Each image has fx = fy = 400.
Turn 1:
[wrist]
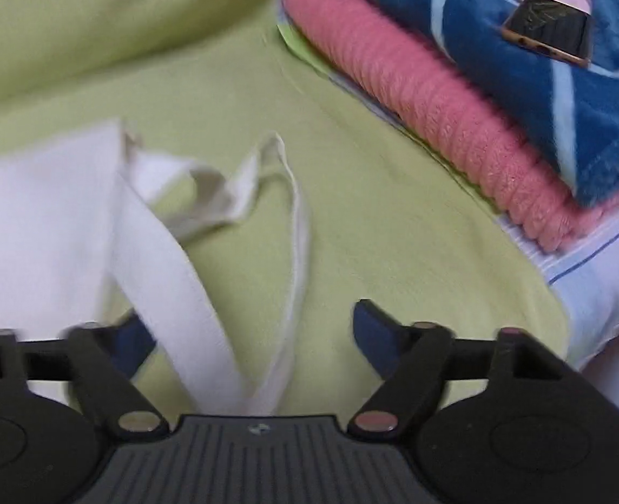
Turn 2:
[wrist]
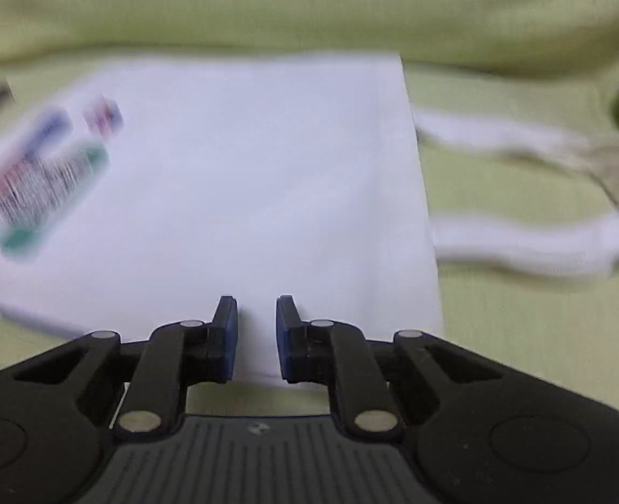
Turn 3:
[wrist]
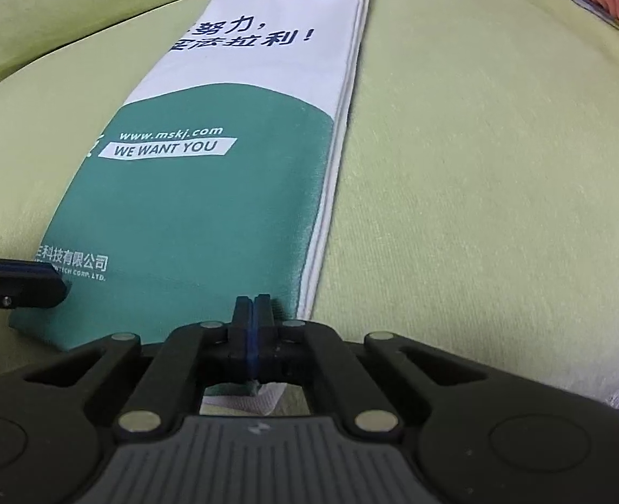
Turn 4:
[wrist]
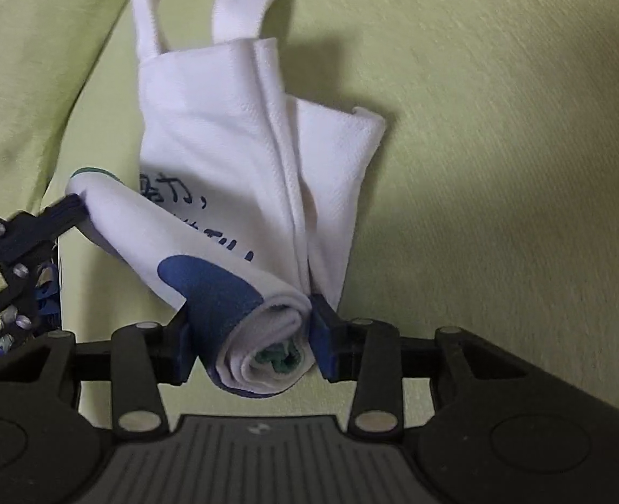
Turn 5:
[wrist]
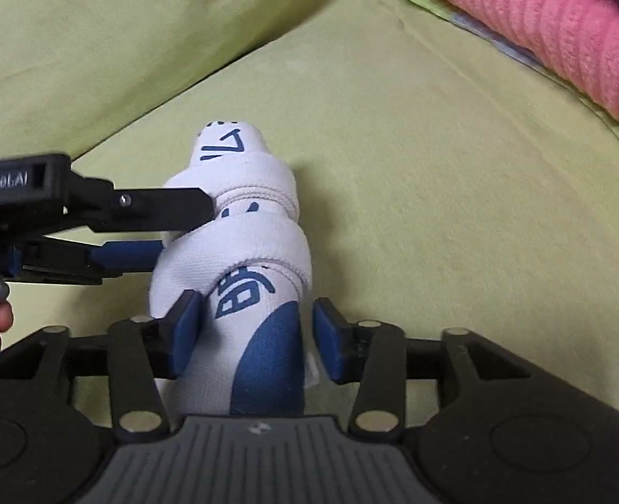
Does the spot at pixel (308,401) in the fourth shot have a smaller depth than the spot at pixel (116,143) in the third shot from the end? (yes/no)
yes

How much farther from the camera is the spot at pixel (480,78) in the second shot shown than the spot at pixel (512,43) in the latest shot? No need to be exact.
6 inches

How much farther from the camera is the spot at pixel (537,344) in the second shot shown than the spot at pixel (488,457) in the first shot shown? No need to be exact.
6 inches

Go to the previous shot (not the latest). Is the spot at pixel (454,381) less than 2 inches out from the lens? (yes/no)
no

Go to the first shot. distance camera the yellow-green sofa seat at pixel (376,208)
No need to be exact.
approx. 13 inches

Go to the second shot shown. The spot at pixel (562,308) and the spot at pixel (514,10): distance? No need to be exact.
approx. 14 inches

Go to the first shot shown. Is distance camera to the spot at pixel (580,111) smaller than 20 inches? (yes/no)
yes

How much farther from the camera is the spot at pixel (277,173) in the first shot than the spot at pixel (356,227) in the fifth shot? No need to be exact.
4 inches

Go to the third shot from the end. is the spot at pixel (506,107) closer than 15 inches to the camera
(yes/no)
yes

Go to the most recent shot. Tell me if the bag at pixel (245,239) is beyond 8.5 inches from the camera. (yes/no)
no

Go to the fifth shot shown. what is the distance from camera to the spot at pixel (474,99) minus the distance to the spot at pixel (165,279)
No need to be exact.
approx. 5 inches

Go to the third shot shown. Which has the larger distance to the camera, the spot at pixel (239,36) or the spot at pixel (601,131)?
the spot at pixel (239,36)

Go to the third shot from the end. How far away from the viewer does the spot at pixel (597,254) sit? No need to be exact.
approx. 7 inches

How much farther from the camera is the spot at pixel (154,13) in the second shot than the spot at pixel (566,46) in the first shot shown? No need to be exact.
7 inches

